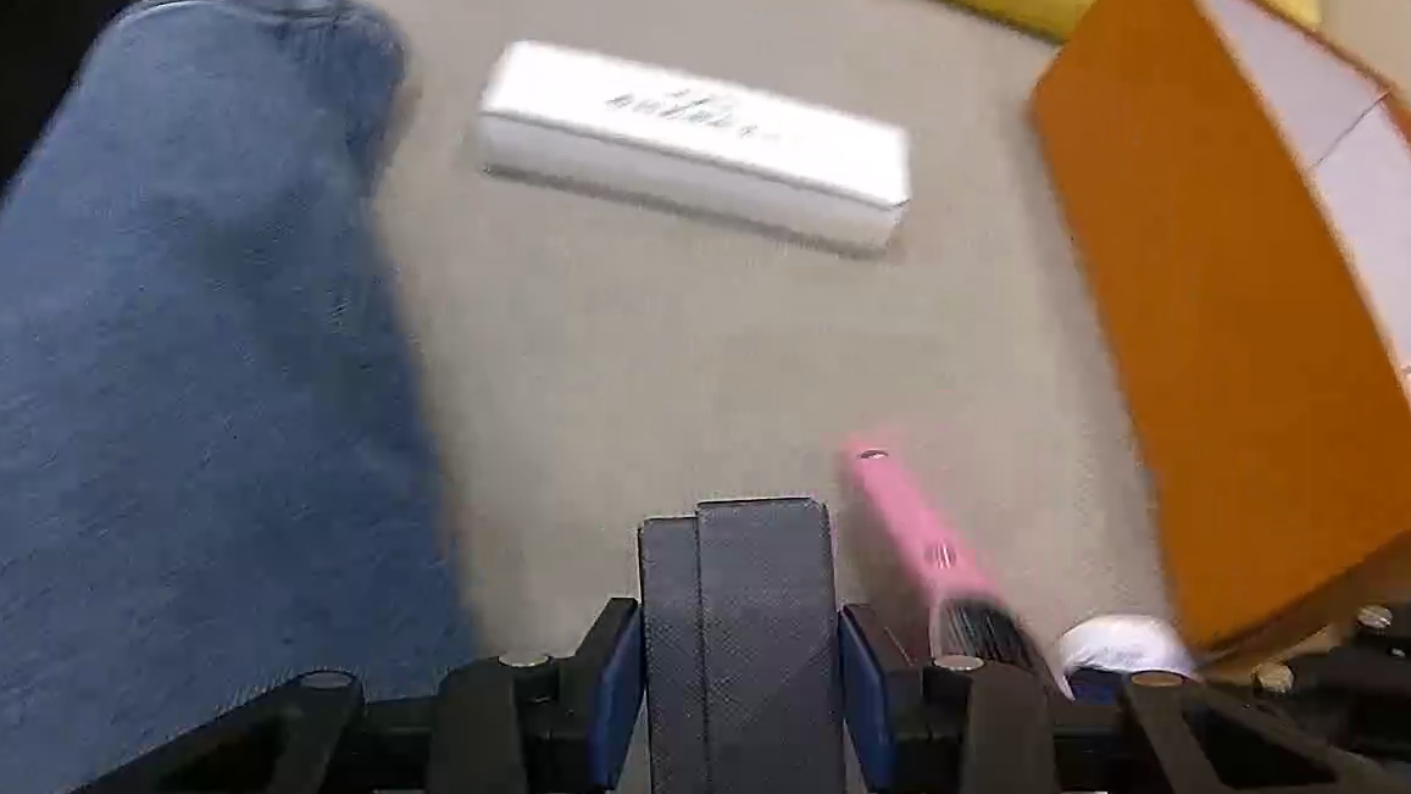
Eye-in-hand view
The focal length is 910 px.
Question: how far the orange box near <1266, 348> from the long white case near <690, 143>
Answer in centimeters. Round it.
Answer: around 20 cm

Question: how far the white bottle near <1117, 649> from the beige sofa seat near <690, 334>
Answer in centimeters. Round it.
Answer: around 16 cm

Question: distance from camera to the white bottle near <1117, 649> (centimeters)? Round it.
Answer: around 23 cm

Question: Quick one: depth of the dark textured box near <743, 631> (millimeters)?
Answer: around 136 mm

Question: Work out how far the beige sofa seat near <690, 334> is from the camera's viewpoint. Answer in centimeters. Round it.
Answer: around 28 cm

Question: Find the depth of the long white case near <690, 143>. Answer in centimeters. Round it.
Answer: around 29 cm

